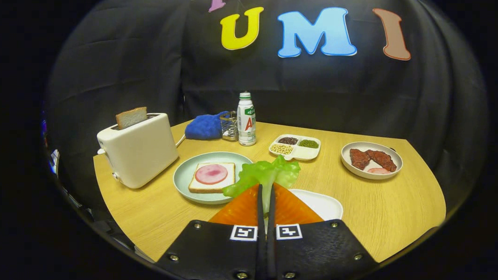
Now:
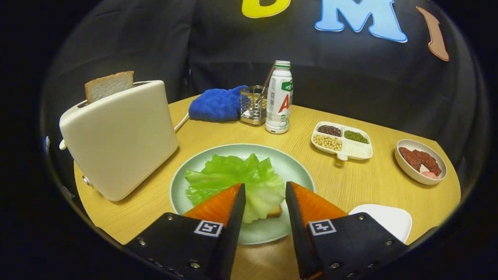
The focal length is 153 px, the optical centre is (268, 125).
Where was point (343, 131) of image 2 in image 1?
[300, 140]
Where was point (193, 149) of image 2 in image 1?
[187, 157]
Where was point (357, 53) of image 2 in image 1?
[312, 74]
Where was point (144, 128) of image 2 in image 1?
[157, 143]
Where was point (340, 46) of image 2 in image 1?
[297, 70]
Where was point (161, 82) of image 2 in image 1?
[165, 115]
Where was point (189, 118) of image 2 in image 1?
[185, 138]
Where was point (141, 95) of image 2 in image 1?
[154, 124]
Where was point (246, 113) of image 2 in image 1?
[226, 132]
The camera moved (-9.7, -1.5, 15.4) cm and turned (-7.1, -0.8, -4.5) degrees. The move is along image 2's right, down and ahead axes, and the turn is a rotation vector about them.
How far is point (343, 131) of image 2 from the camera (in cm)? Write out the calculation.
Same point in image 1: (300, 140)
Lens distortion: too large to triangulate
Depth: about 40.4 cm
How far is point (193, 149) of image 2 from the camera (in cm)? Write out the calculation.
Same point in image 1: (187, 157)
Lens distortion: too large to triangulate
Depth: about 31.2 cm
